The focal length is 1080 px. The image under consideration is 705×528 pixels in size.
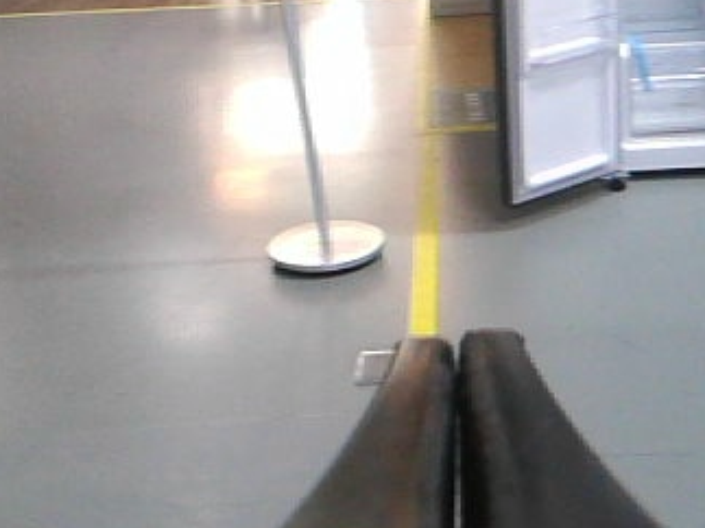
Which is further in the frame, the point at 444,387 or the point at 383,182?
the point at 383,182

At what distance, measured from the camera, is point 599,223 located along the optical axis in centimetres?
256.4

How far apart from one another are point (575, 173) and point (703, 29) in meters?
0.737

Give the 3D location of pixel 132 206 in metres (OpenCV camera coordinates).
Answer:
(-0.591, -0.159, 2.994)

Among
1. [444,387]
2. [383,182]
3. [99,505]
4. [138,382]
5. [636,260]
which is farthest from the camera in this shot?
[383,182]

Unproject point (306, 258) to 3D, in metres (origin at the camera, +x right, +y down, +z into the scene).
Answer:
(-0.103, -0.013, 2.482)

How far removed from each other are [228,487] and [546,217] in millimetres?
1200

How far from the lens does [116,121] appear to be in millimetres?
3820

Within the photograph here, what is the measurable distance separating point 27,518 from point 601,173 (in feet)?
5.248

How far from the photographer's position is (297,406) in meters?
1.942

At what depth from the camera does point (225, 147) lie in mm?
3419

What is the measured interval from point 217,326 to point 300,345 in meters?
0.208

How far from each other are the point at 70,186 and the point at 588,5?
5.200 ft

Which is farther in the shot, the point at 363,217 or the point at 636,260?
the point at 363,217

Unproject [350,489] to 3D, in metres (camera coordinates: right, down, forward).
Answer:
(0.000, 0.017, 0.088)

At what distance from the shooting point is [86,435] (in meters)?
1.946

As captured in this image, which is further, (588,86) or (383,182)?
(383,182)

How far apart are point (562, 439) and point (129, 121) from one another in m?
3.827

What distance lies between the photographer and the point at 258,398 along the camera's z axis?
1990mm

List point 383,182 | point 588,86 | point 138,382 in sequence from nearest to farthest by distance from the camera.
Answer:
1. point 138,382
2. point 588,86
3. point 383,182

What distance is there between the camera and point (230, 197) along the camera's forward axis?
9.762ft

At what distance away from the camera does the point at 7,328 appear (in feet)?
7.785

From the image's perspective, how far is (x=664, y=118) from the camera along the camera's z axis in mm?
2811
